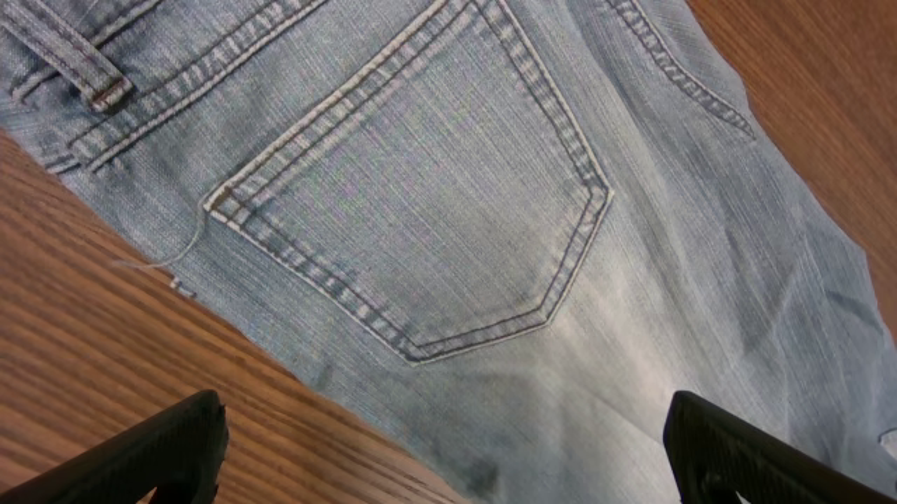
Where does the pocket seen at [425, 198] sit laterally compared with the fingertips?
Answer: 0.010m to the left
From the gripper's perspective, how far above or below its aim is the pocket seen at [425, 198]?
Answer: 0.004m up
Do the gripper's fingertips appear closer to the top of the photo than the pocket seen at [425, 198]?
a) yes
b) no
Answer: b
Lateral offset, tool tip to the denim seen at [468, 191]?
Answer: 0.010m to the right
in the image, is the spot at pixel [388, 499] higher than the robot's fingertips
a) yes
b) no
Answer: b
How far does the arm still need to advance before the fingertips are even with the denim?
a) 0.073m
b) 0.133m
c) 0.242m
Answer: b
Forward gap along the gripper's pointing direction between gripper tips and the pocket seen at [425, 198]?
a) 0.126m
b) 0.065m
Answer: a
